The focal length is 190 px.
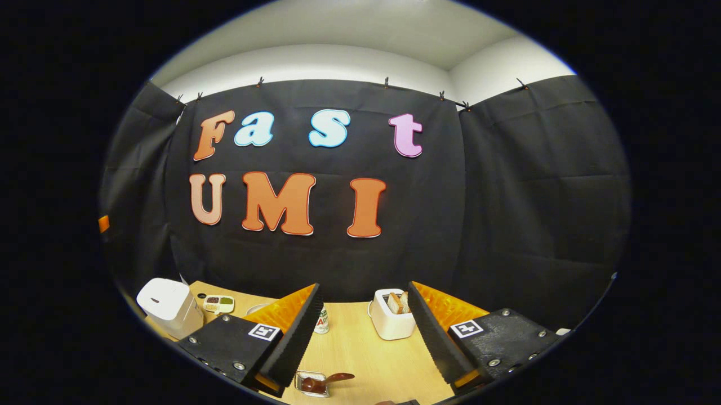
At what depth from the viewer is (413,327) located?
17.51 inches

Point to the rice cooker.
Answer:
[169, 306]

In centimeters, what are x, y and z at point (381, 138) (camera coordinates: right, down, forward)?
(8.4, -37.7, 82.6)

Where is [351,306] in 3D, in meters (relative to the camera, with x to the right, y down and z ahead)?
(-0.057, 0.533, 0.716)

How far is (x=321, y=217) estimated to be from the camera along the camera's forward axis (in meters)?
0.80

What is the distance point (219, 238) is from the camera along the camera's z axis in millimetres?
725

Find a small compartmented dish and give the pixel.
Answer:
(219,303)

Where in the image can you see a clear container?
(313, 383)

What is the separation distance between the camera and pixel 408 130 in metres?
0.84

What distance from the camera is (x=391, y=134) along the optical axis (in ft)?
2.73

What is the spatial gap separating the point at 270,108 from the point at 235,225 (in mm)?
716

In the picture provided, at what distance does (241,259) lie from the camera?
74.9 centimetres

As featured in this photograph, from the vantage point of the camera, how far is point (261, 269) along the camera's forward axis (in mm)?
768

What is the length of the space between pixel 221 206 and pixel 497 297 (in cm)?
143.6

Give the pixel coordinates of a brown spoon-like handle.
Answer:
(335, 377)

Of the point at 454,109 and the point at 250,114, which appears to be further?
the point at 454,109

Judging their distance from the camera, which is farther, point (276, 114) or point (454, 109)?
point (454, 109)

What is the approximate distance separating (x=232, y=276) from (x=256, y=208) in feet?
1.64

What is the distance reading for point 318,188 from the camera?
794 millimetres

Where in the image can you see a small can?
(321, 322)

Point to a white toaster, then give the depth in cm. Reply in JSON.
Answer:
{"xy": [391, 315], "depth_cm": 44.8}

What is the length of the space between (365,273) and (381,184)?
20.13 inches
